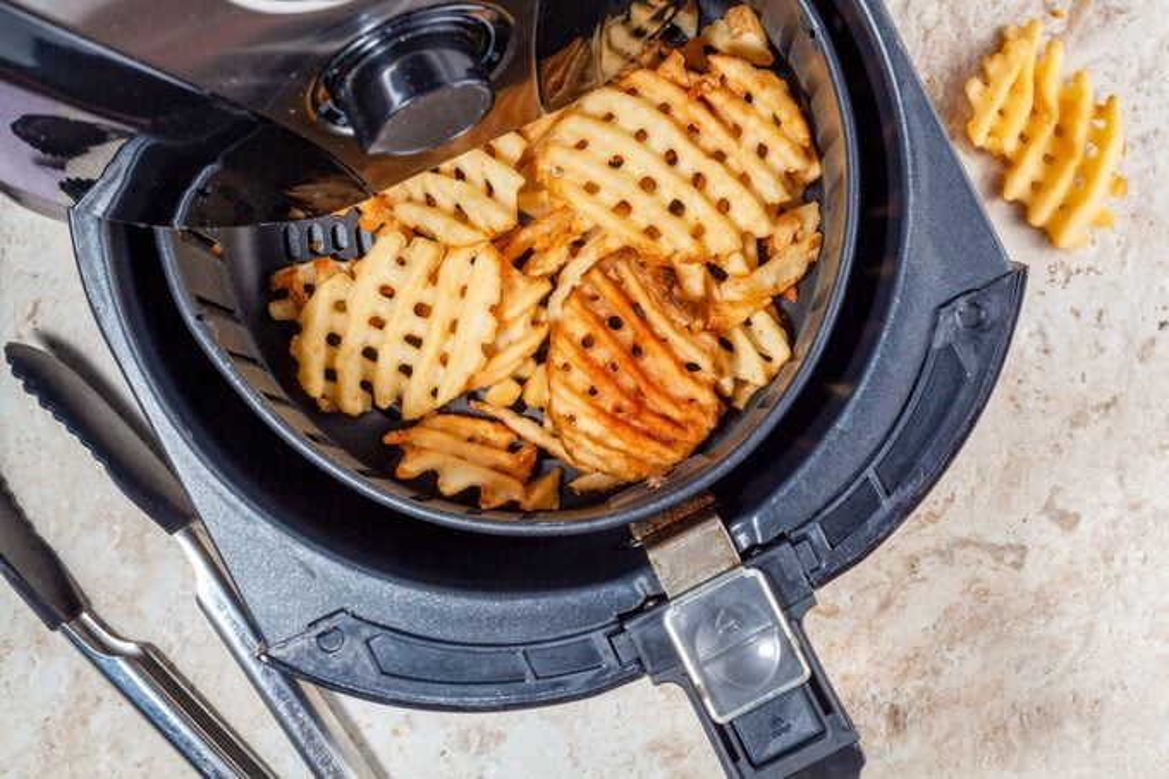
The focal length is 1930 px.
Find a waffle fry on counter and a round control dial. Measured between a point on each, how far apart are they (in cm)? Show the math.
Waffle fry on counter: at (1049, 136), depth ≈ 63.8 cm
Round control dial: at (415, 83), depth ≈ 44.8 cm
Offset in the image plane ≈ 19.3 cm
Depth offset = 63.8 - 44.8 = 19.0 cm
Total distance = sqrt(offset in the image plane^2 + depth offset^2) = sqrt(19.3^2 + 19.0^2) = 27.1 cm
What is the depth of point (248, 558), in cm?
56.5
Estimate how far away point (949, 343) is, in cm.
55.1
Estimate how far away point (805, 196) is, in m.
0.600
